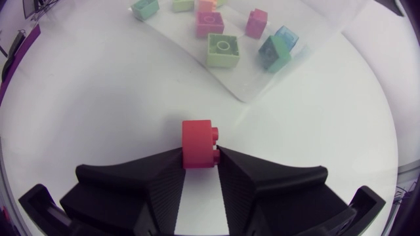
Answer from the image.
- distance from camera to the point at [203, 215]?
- 107 millimetres.
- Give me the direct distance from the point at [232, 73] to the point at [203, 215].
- 146 millimetres.
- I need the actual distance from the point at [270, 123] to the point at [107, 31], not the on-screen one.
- 267 millimetres.
